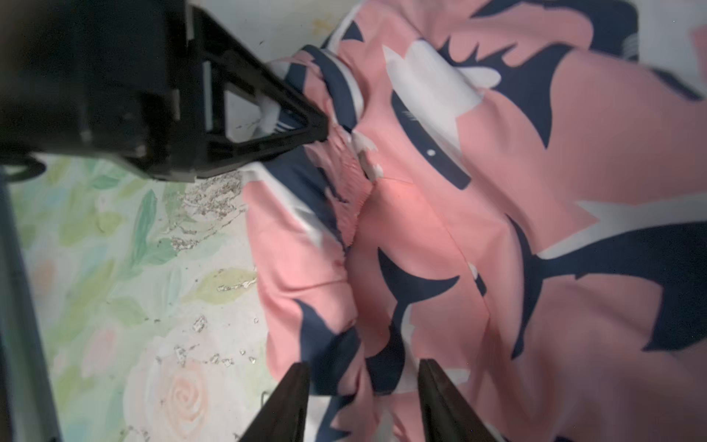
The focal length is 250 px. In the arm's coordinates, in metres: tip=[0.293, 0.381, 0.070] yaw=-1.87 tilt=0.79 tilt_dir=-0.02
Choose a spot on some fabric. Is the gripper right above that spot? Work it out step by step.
Fabric: pixel (484, 232)
Spot straight below the gripper: (368, 355)
Gap right in the picture ≈ 0.058 m
Gap up in the picture ≈ 0.053 m
Picture right, in the arm's axes = (cos(yaw), sin(yaw)) = (cos(-1.87), sin(-1.87)) = (-0.295, -0.956)
Picture up, in the arm's axes = (-sin(yaw), cos(yaw)) = (0.956, -0.295)
Move = gap right × picture right + gap up × picture up = 0.058 × (-0.295, -0.956) + 0.053 × (0.956, -0.295) = (0.034, -0.071) m
New position = tip + move = (0.293, 0.381) + (0.034, -0.071) = (0.327, 0.310) m
Length of the move = √(0.034² + (-0.071)²) = 0.079 m
Lined up (within 0.02 m)? 0.079 ≥ 0.02, so no
